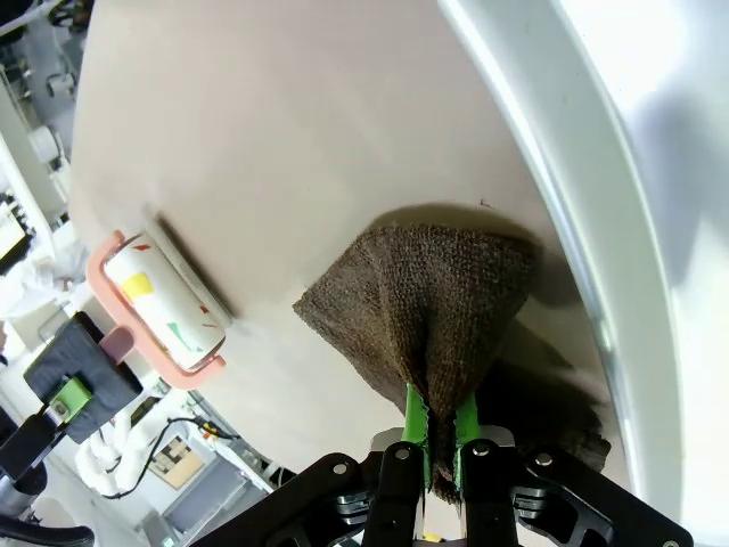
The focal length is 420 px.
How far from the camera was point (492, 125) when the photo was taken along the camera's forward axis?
104 millimetres

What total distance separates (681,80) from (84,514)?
16.949 feet

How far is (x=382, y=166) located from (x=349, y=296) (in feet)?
0.16

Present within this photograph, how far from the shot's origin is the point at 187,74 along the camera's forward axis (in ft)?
0.55

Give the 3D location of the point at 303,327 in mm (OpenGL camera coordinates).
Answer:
(-34, -25, -254)

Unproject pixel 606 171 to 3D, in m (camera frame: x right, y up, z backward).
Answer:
(0.056, 0.026, -0.080)

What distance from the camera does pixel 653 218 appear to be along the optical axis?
3.44 inches

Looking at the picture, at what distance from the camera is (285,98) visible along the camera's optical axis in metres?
0.14

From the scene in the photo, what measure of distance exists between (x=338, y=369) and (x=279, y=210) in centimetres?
11.7

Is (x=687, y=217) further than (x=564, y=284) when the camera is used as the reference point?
No

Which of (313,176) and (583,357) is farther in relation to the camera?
(313,176)

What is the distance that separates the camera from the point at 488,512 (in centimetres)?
7.4

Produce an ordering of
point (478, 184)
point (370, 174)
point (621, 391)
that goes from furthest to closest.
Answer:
point (370, 174)
point (478, 184)
point (621, 391)

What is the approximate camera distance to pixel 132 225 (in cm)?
35.6

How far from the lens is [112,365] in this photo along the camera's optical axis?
10.50 inches

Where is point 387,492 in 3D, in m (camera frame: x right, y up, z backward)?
(0.006, -0.045, -0.084)

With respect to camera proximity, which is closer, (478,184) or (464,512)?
(464,512)

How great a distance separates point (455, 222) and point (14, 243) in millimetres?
4809

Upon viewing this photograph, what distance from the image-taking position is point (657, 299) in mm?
94

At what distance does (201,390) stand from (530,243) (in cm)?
72.1

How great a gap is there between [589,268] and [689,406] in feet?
0.28

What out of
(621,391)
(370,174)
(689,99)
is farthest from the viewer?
(370,174)

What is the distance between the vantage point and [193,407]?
6.044 ft
